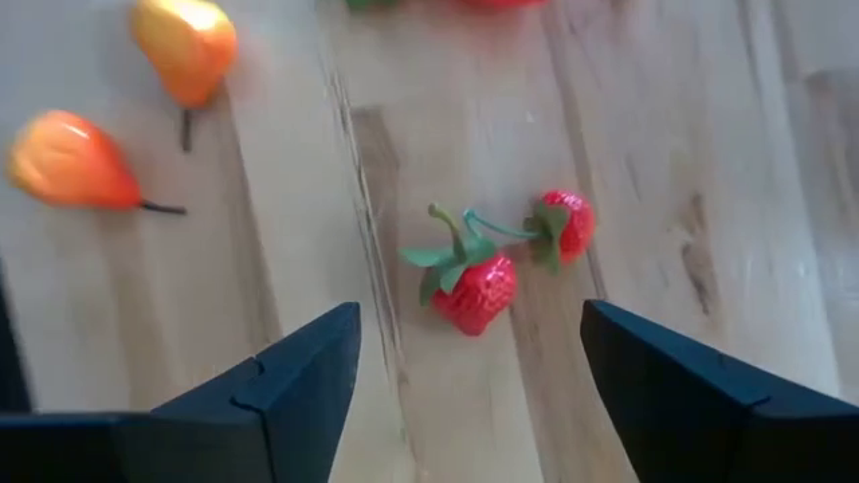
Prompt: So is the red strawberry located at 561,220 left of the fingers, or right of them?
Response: Right

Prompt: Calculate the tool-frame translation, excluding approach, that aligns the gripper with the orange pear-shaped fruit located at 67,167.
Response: 5.0 inches to the left, then 1.2 inches up

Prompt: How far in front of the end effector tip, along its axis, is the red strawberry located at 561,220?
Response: Roughly 1.8 inches

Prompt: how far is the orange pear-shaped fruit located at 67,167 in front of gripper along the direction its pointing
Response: Roughly 1.5 inches

